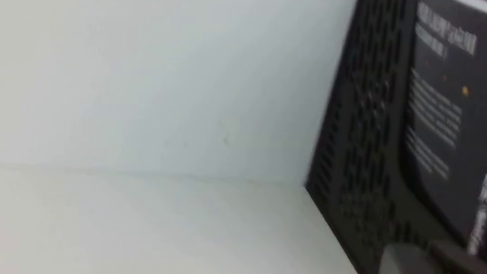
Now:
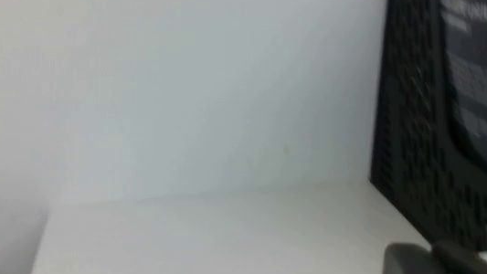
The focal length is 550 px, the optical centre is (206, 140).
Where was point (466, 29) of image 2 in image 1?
[441, 52]
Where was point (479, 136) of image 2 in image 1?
[431, 173]
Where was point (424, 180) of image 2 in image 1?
[362, 201]
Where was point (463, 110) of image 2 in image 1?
[418, 139]
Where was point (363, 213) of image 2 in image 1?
[292, 221]
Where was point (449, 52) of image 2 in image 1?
[416, 72]
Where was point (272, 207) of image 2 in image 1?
[198, 201]
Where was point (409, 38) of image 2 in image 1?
[375, 45]
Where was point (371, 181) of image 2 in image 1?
[306, 188]
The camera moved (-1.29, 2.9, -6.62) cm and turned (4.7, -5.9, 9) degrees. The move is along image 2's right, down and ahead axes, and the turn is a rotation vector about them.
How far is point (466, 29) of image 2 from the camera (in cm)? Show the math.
In image 1: (441, 52)
Lens distortion: small
With the camera's turn undone = (441, 52) rotated by (-4.7, 5.9, -9) degrees = (493, 53)
Parallax in x = 493 - 466 = 27 px
Pixels from centre = 493 - 206 = 287 px
Depth = (focal length * move right - pixels from centre * move ahead) / parallax = (550 * (-1.29) - 287 * (-6.62)) / 27 = (-709.5 - (-1899.94)) / 27 = 1190.44 / 27 = 44.1 cm
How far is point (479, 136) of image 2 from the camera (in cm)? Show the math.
In image 1: (431, 173)
Lens distortion: small
With the camera's turn undone = (431, 173) rotated by (-4.7, 5.9, -9) degrees = (508, 179)
Parallax in y = 179 - 136 = 43 px
Pixels from centre = 179 - 140 = 39 px
Depth = (focal length * move down - pixels from centre * move ahead) / parallax = (550 * 2.9 - 39 * (-6.62)) / 43 = (1595 - (-258.18)) / 43 = 1853.18 / 43 = 43.1 cm
